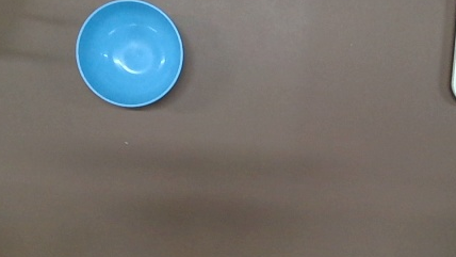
Input: Which vertical line of a 3x3 composition grid lies closer to the blue bowl at 128,49: left or right?
Output: Left
Input: Does the blue bowl at 128,49 fall inside the left half of the frame?
Output: Yes
